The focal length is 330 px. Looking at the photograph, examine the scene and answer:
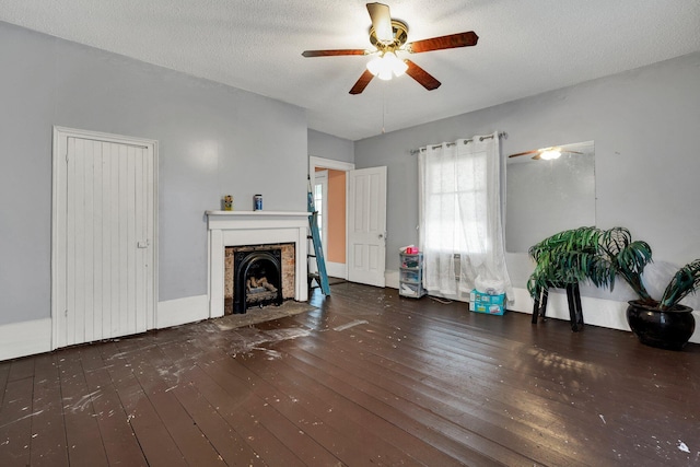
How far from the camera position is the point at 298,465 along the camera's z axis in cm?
154

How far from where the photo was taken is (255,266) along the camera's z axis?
4.43m

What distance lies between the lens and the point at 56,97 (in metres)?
2.92

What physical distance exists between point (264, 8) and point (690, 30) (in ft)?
11.6

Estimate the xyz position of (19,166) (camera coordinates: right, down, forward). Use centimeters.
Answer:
(-279, -56, 276)

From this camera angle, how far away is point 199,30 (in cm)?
284

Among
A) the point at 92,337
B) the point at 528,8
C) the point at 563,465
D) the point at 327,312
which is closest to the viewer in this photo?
the point at 563,465

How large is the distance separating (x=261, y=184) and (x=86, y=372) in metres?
2.65

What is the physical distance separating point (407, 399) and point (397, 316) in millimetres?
1937

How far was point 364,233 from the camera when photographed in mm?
6070

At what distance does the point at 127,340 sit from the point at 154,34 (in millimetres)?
2849

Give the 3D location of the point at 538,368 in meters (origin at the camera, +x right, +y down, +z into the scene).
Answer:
(1.51, 1.07, 2.61)

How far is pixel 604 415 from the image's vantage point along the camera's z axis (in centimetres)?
195

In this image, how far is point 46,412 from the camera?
1.97 m

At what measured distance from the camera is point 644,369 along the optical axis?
2.60m

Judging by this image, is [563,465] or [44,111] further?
[44,111]

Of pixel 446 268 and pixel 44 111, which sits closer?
pixel 44 111

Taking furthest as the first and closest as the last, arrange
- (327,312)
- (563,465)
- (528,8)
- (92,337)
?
(327,312) → (92,337) → (528,8) → (563,465)

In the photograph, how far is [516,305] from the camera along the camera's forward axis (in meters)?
4.32

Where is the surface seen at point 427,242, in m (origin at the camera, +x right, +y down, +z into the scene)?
(1.20, 0.14, 5.08)

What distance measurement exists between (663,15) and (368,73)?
235 cm

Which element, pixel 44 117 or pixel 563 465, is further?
pixel 44 117

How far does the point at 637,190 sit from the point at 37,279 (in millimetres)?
5843
